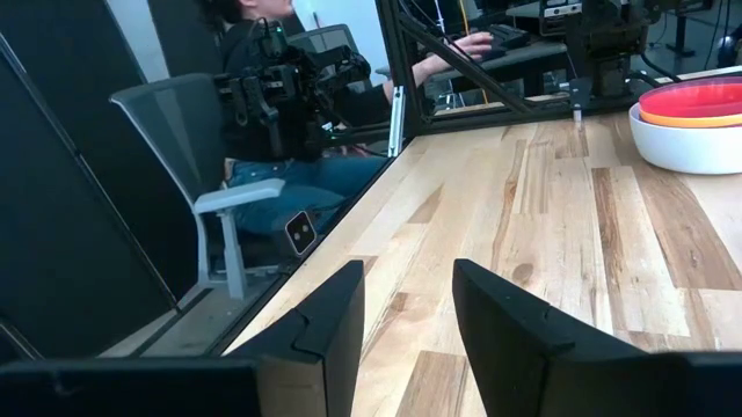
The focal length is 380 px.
Operator: For alignment with the white bowl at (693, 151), what lateral step should the arm take?
Robot: It comes to 0.321 m to the right.
Operator: Given the gripper's current pointing direction, how far ahead of the fingertips is the white bowl?
Robot: It's 0.296 m.
